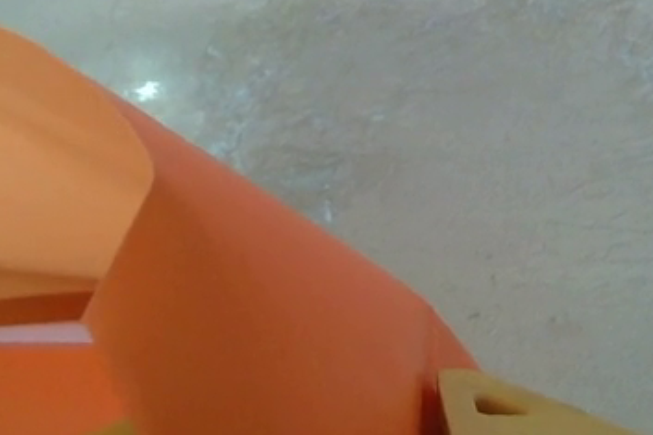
- the paper at (293, 428) distance from fingertips (mm): 29
